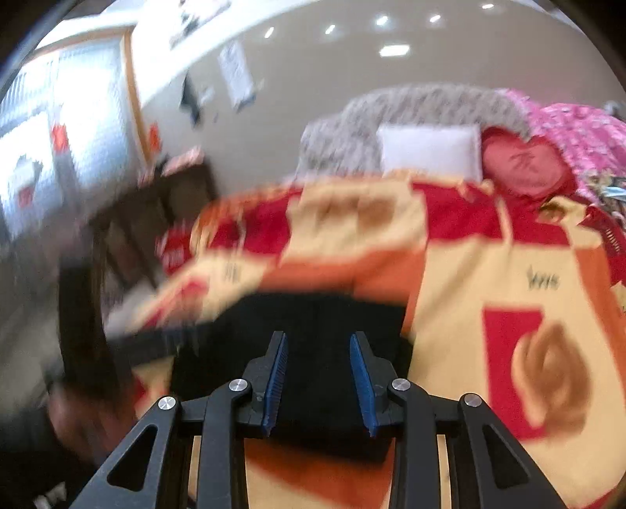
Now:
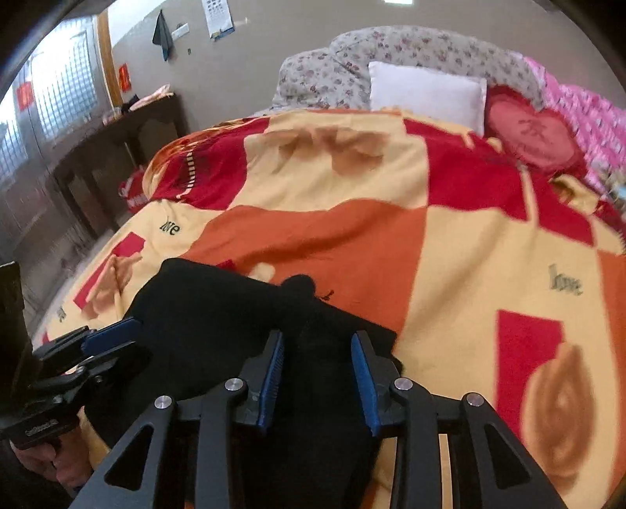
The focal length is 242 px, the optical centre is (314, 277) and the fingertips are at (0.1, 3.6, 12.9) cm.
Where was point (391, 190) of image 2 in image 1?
[400, 238]
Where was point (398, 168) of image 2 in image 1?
[404, 221]
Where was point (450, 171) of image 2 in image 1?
[441, 217]
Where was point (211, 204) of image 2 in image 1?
[263, 259]
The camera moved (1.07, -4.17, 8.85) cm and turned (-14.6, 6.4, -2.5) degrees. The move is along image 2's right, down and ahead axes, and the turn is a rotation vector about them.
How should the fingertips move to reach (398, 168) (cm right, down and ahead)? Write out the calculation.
Match in image 1: (404, 221)
Lens distortion: too large to triangulate
Estimated depth ≈ 23.2 cm
Right of the camera ≈ 9.1 cm
Down from the camera ≈ -11.8 cm
Offset = (right, down, depth) − fingertips = (9.1, -11.8, 23.2) − (0.1, 3.6, 12.9) = (9.0, -15.4, 10.3) cm
Would closing now pinch that exact spot? no
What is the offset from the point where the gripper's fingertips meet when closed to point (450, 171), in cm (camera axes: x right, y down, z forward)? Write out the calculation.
Match in image 1: (441, 217)
Lens distortion: too large to triangulate
Estimated depth ≈ 21.1 cm
Right of the camera ≈ 14.5 cm
Down from the camera ≈ -11.4 cm
Offset = (right, down, depth) − fingertips = (14.5, -11.4, 21.1) − (0.1, 3.6, 12.9) = (14.4, -15.0, 8.2) cm
Would closing now pinch that exact spot? no
